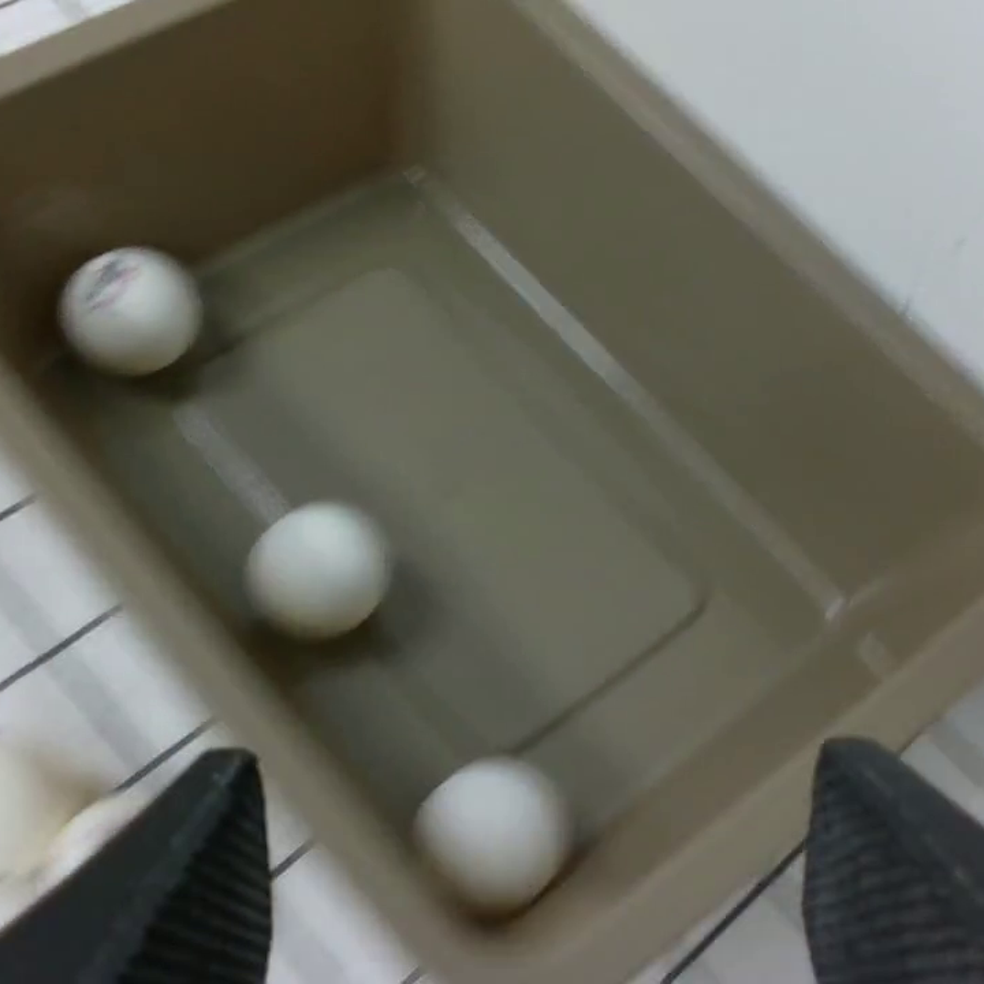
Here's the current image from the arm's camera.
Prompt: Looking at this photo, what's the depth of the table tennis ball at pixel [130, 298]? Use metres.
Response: I'd say 0.389m.

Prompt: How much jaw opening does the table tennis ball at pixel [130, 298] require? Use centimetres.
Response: Close to 4.3cm.

